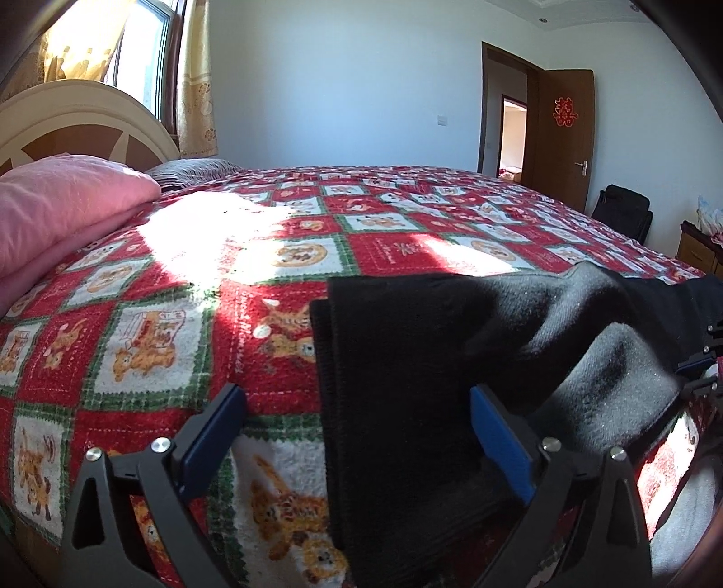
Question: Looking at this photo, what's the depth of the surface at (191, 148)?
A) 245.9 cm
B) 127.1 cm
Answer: B)

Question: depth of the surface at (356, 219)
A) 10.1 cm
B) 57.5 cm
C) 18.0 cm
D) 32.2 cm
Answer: D)

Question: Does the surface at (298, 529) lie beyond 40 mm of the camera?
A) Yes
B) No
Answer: A)

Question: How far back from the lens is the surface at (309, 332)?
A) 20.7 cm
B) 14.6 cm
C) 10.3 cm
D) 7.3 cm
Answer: B)

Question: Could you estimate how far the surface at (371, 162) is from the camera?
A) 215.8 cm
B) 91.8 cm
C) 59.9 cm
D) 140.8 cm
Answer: A)

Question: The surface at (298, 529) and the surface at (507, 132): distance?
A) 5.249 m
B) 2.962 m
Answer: A)

